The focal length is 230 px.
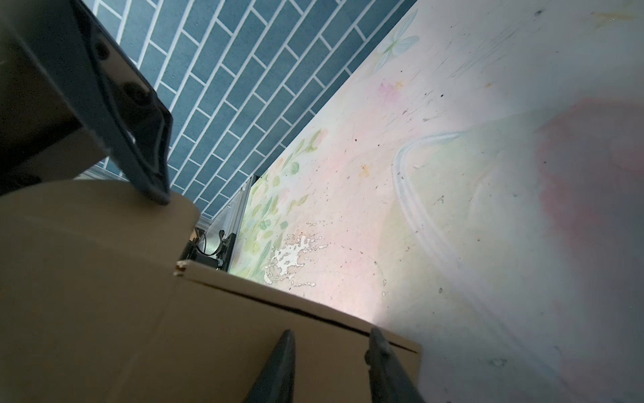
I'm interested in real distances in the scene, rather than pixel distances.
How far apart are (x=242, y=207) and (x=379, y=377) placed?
619mm

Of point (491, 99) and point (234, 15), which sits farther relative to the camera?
point (234, 15)

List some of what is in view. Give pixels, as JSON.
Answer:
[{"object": "cardboard panel", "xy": [209, 331]}]

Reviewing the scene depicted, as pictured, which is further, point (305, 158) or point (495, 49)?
point (305, 158)

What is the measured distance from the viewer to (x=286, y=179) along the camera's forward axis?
19.24 inches

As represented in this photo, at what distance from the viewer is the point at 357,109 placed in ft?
1.265

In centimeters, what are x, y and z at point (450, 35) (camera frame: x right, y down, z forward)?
(16.0, -20.5, 28.7)

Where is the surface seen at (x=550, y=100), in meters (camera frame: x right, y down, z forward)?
(0.166, -0.075, 0.166)

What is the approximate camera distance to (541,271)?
5.08 inches

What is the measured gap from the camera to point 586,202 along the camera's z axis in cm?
12.8

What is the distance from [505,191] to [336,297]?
168mm

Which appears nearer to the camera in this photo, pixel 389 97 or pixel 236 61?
pixel 389 97

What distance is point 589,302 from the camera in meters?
0.111

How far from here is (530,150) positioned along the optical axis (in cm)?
16.1

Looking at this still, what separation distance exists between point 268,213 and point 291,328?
386 mm

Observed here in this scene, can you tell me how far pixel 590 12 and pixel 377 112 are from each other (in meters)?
0.205

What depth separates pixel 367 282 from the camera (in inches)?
8.41

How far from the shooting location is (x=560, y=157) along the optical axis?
147 mm
